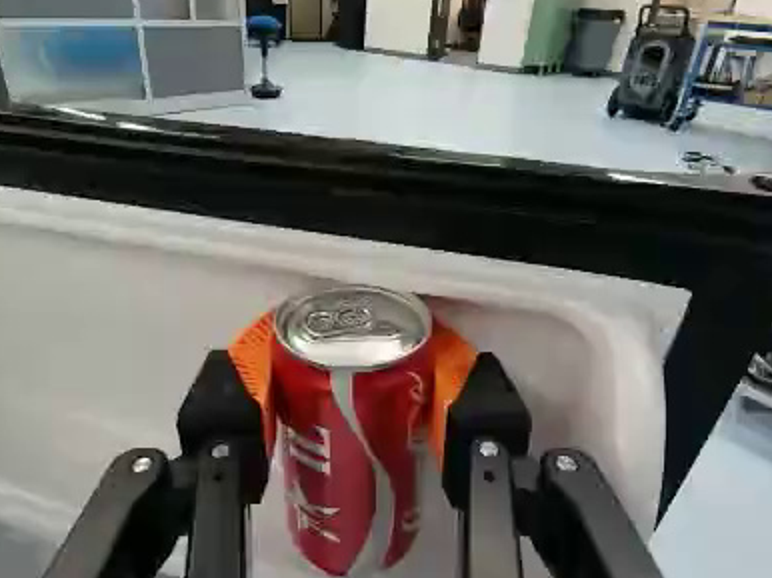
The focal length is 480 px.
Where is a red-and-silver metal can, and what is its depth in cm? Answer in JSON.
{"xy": [351, 351], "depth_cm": 15.6}
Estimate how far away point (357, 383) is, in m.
0.152
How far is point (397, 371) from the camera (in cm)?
15.5
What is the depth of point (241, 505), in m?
0.112
